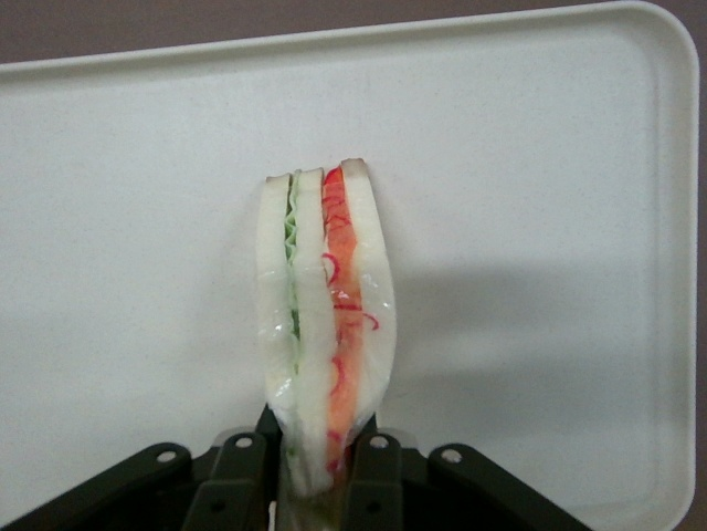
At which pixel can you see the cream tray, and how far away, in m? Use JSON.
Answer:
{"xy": [530, 222], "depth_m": 0.206}

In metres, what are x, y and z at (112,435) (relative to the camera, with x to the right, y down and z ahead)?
(-0.126, 0.084, 0.219)

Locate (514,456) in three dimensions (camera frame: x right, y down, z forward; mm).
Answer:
(82, 96, 221)

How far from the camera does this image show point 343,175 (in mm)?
188

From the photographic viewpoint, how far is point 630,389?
8.54 inches

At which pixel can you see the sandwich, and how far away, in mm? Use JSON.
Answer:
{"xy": [324, 310], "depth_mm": 149}

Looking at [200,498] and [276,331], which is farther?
[276,331]

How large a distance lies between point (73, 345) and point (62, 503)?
14.2 cm

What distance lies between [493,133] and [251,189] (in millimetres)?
117

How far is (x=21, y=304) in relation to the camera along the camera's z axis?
0.684 ft

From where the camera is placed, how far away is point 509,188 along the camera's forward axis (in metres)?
0.20

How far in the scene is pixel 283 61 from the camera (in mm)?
195

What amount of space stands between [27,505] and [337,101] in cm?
25.9

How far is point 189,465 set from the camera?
0.11 meters

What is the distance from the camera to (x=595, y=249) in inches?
8.17

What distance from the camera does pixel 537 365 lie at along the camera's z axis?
0.704 feet

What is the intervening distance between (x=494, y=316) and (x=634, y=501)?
127 mm

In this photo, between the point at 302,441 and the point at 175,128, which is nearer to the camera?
the point at 302,441

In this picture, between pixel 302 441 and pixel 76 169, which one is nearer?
pixel 302 441
